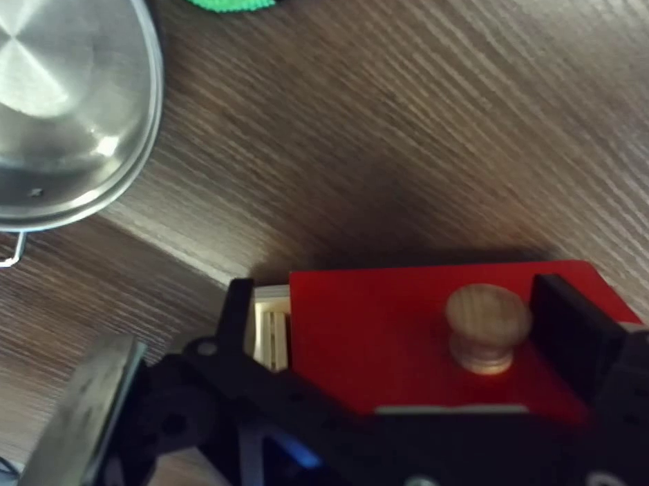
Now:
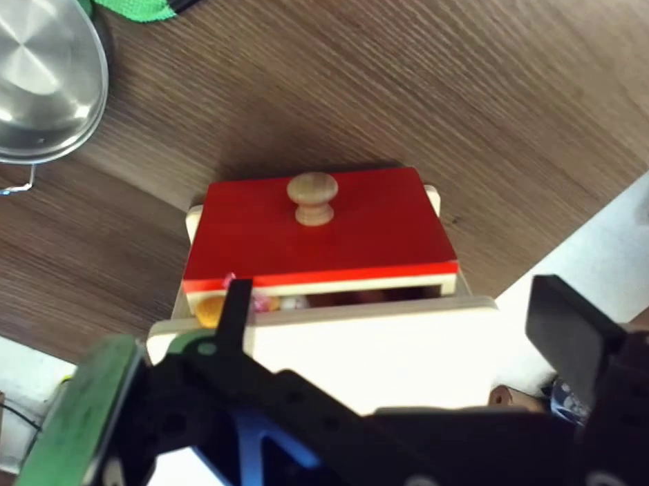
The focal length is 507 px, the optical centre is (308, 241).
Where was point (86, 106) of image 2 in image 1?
[111, 138]
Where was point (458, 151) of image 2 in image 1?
[643, 224]
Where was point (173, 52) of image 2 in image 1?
[257, 64]
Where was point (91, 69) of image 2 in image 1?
[124, 81]
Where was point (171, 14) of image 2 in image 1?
[268, 2]
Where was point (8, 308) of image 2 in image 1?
out of view
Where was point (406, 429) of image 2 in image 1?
on the gripper
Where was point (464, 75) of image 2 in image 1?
out of view
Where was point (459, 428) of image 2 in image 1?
on the gripper
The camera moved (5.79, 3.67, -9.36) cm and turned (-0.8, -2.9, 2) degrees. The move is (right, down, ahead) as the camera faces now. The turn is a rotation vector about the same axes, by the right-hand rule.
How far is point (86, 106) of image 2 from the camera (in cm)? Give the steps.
In image 1: (111, 138)
Lens distortion: small
Without the rotation = (111, 138) rotated by (0.8, 2.9, -2) degrees = (136, 139)
Disparity in x = 136 - 86 = 50 px
Pixels from centre = 136 - 308 = -172 px
Depth = (focal length * move right - pixels from centre * move ahead) / disparity = (507 * 5.79 - (-172) * (-9.36)) / 50 = (2935.53 - 1609.92) / 50 = 1325.61 / 50 = 26.5 cm
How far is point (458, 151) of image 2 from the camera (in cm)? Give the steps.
In image 1: (643, 224)
Lens distortion: small
Without the rotation = (643, 224) rotated by (0.8, 2.9, -2) degrees = (680, 204)
Disparity in x = 680 - 458 = 222 px
Pixels from centre = 680 - 308 = 372 px
Depth = (focal length * move right - pixels from centre * move ahead) / disparity = (507 * 5.79 - 372 * (-9.36)) / 222 = (2935.53 - (-3481.92)) / 222 = 6417.45 / 222 = 28.9 cm
